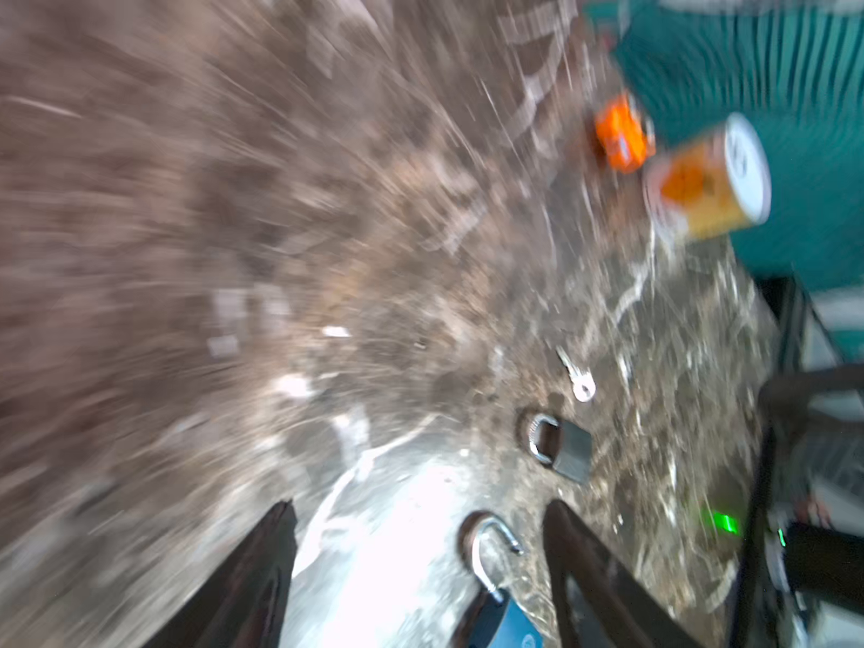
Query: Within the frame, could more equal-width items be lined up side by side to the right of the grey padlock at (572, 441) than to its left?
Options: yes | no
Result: no
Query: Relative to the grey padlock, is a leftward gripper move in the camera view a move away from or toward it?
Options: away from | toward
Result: away from
